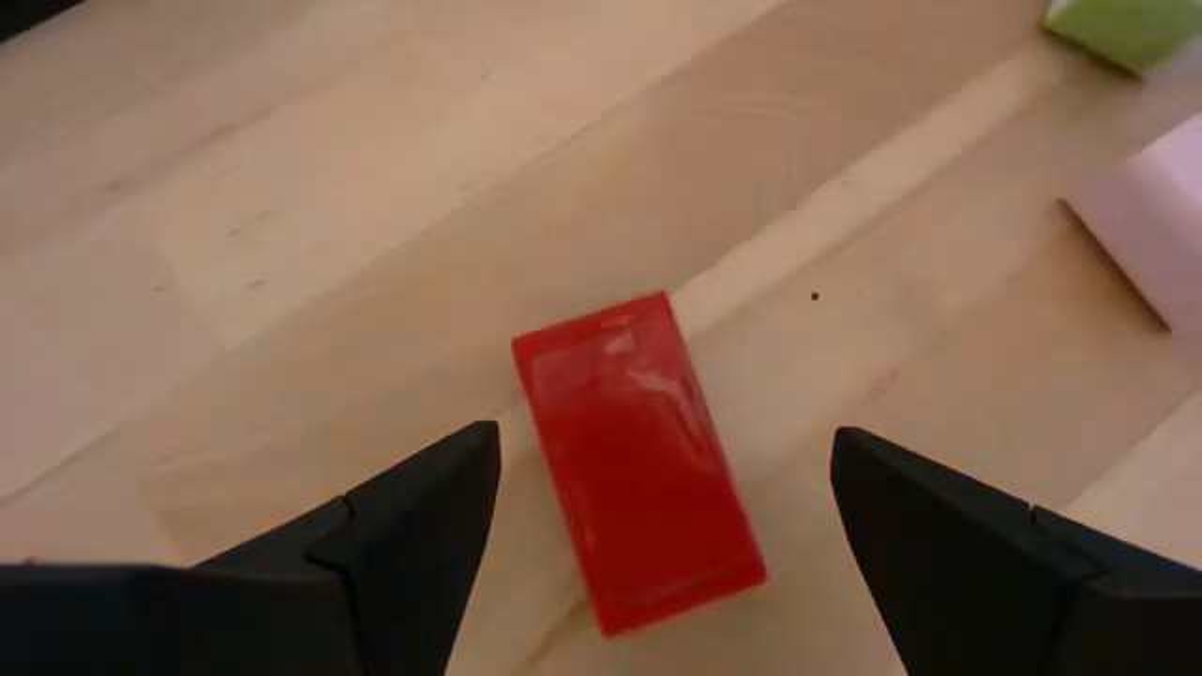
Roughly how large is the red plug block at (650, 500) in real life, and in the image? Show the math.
Actual span ≈ 6.0 cm
Endpoints: (591, 314), (685, 609)
Span in pixels = √((685 - 591)² + (609 - 314)²) = 310 px
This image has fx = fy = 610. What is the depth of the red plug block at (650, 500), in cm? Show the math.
Distance = focal length · actual span / span in pixels = 610 · 6.0 / 310 = 11.8 cm
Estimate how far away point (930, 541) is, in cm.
7.8
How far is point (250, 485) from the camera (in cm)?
12.9
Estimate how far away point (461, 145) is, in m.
0.147
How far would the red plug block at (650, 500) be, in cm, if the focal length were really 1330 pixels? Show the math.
Distance = focal length · actual span / span in pixels = 1330 · 6.0 / 310 = 25.7 cm
